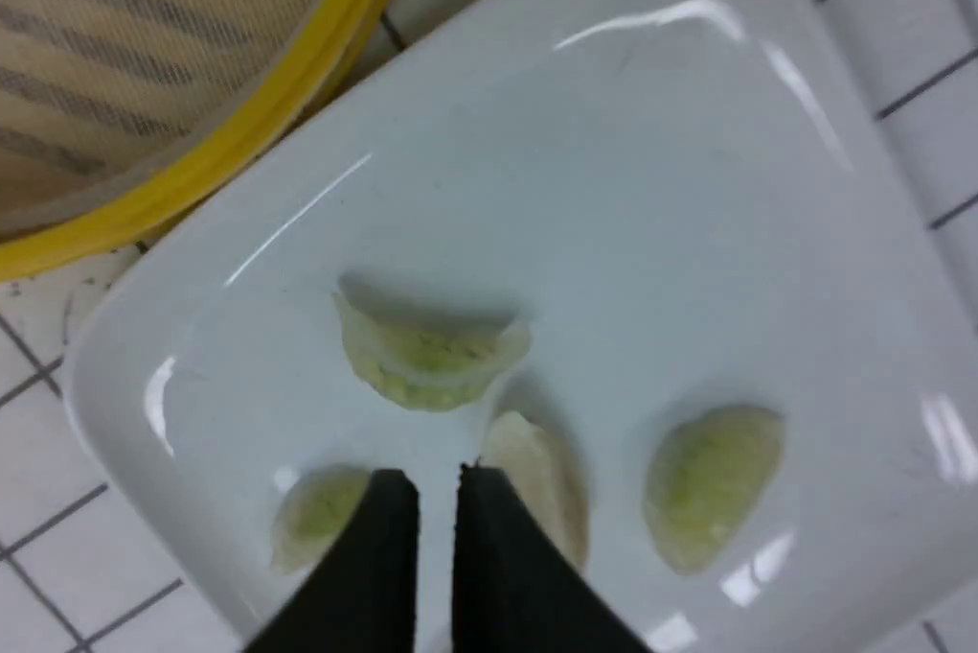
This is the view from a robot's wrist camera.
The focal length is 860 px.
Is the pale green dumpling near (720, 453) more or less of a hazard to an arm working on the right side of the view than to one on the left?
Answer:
more
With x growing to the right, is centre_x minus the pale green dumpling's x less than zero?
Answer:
yes
